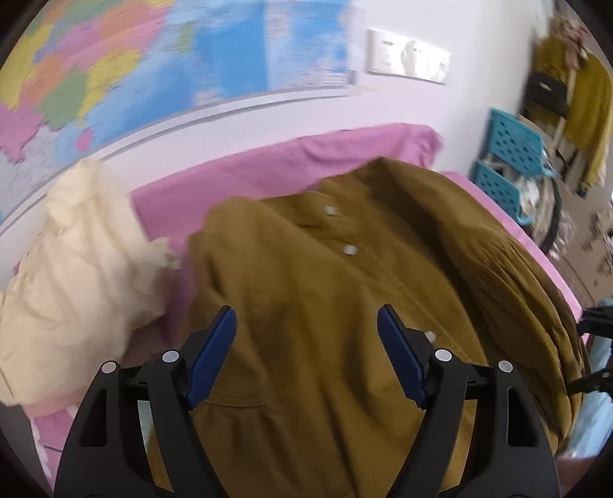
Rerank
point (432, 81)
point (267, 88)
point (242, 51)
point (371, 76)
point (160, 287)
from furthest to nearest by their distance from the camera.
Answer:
point (432, 81)
point (371, 76)
point (267, 88)
point (242, 51)
point (160, 287)

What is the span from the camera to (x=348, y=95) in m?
0.33

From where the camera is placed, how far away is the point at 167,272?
7.14 inches

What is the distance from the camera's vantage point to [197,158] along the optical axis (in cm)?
29.5

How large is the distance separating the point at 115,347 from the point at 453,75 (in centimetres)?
74.2

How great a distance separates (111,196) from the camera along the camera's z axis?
16.0cm

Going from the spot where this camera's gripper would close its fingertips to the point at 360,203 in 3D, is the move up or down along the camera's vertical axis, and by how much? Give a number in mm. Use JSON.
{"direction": "up", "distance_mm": 96}

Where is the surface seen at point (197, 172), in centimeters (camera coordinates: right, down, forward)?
(-15.7, -10.9, 29.9)

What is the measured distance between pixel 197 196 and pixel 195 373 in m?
0.30

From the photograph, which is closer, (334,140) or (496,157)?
(334,140)

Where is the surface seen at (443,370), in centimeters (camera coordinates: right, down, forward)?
(4.4, 3.9, 5.9)

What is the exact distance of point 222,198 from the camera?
32.7 centimetres

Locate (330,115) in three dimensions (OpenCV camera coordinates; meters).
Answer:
(0.037, -0.219, 0.345)

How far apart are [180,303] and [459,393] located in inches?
10.16

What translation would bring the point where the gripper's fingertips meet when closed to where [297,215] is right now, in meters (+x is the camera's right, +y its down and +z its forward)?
(-0.011, -0.073, 0.144)

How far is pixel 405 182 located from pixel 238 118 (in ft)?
0.83

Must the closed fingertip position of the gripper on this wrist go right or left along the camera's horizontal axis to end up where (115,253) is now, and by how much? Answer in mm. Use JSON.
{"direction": "left", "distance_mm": 154}

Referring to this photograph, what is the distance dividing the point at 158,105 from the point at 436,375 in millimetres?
356

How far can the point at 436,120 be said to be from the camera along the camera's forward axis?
0.45 m

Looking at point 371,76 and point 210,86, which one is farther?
point 371,76

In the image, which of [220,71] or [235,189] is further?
[235,189]

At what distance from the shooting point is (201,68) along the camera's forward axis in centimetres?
20.8

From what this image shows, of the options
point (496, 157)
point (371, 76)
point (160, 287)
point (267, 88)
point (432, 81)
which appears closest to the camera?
point (160, 287)

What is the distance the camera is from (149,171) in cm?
26.7

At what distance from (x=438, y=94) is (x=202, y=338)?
609 millimetres

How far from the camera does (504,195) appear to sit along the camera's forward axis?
59.8 cm

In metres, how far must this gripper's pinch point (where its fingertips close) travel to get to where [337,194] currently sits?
0.22
